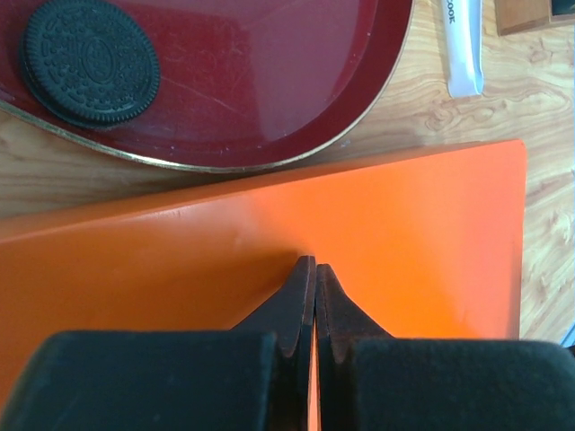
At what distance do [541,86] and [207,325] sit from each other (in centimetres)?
53.4

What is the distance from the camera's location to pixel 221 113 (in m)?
0.20

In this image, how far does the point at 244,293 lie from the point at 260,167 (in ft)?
0.25

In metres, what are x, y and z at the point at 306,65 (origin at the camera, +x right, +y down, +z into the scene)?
(0.012, -0.088, 0.229)

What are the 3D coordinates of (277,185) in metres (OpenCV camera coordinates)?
(-0.003, -0.011, 0.137)

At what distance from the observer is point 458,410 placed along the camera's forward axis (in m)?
0.03

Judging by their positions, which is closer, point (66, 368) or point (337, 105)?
point (66, 368)

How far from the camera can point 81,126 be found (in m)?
0.15

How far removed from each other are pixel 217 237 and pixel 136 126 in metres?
0.08

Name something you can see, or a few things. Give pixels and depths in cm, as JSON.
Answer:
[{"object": "plate", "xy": [287, 81], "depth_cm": 22.0}]

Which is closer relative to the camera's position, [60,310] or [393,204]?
[60,310]

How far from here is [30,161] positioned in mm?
152

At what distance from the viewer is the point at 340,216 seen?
15.5cm

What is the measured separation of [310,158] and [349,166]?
0.07 metres

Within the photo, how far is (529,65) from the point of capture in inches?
17.52

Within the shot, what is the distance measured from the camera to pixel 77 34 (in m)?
0.14

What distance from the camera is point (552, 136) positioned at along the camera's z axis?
510mm

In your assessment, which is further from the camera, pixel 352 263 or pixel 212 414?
pixel 352 263
